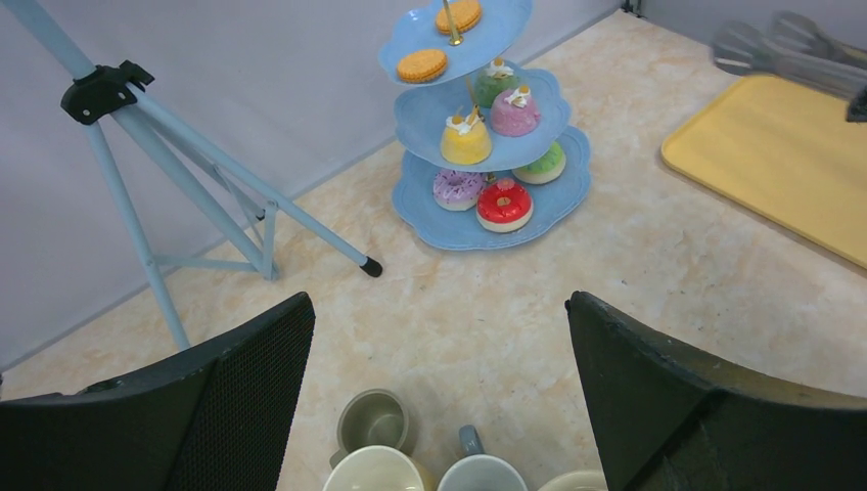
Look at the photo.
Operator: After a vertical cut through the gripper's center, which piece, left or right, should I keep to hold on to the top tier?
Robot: Right
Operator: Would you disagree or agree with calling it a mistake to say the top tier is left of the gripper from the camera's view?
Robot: Agree
